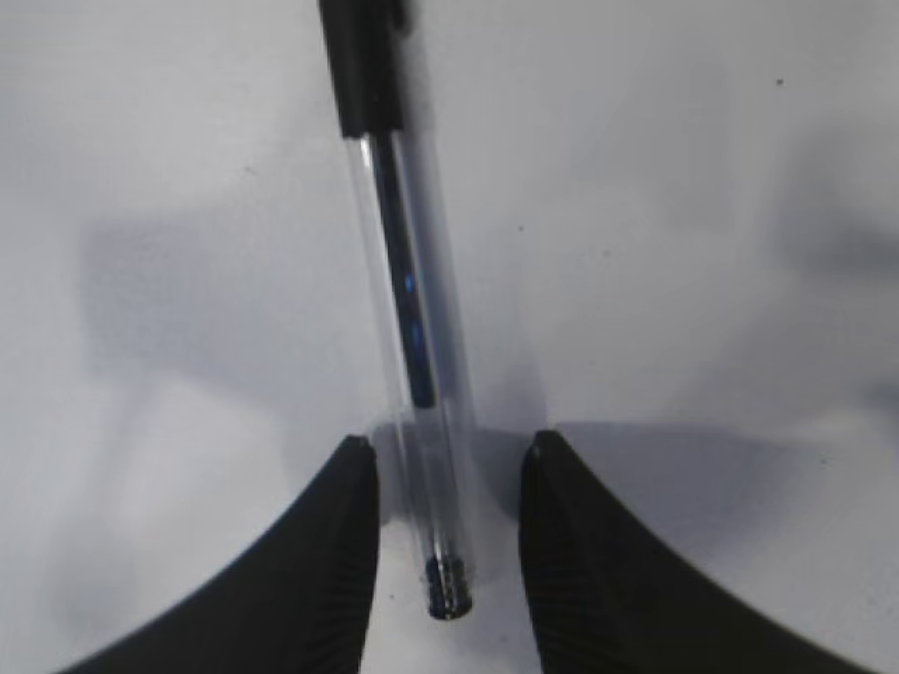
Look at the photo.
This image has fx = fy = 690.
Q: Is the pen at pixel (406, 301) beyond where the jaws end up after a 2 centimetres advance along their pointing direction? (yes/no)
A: no
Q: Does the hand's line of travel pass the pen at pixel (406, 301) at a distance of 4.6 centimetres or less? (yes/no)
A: yes
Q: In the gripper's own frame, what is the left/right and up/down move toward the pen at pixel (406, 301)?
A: left by 0.6 centimetres; up by 2.6 centimetres
